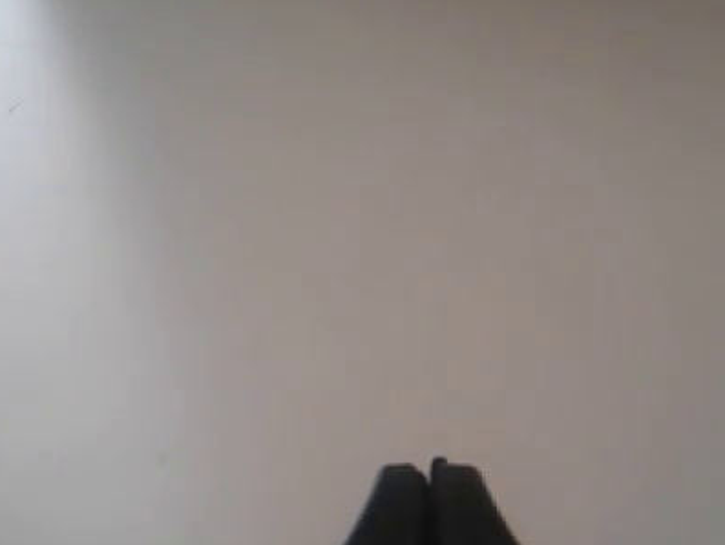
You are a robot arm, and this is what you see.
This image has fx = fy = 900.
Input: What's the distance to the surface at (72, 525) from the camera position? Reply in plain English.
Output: Its depth is about 0.260 m.
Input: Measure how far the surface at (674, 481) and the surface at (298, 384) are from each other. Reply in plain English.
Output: Approximately 0.121 m.
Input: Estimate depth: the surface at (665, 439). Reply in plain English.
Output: The depth is 0.267 m.
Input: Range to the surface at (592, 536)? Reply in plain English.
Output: Its depth is about 0.243 m.
